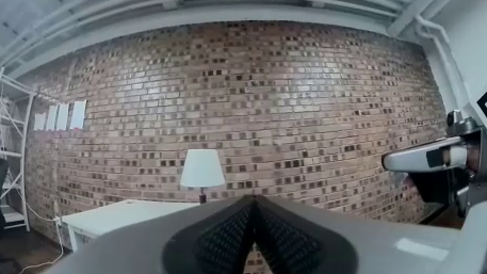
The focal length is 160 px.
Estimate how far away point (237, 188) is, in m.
1.110
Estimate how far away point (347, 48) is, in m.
1.514
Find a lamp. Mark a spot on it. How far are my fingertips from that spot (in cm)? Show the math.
Where the fingertips would meet: pixel (262, 190), depth ≈ 11.0 cm
Lamp: pixel (201, 171), depth ≈ 68.6 cm
Ahead = object depth - fingertip depth = 68.6 - 11.0 = 57.6 cm
Right of the fingertips ≈ -23.2 cm
Down from the fingertips ≈ 19.3 cm
Straight-line distance = √(ahead² + right² + down²) = √(57.6² + (-23.2)² + 19.3²) = 65.0 cm
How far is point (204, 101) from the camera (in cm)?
126.1
